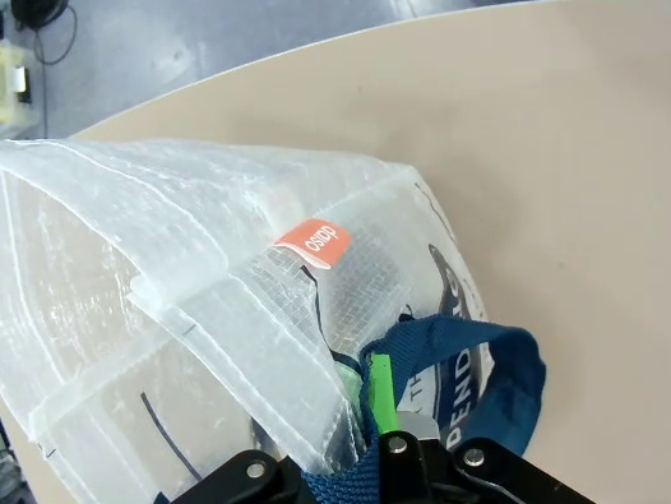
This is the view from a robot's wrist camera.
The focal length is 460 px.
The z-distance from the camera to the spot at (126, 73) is 135 cm.
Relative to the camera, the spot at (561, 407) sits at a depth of 35 cm.
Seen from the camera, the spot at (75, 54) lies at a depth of 140 cm.
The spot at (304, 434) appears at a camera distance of 10 cm.
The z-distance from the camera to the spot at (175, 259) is 11 cm.
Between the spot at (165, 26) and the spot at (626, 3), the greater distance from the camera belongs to the spot at (165, 26).
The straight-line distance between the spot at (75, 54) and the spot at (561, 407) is 177 cm.
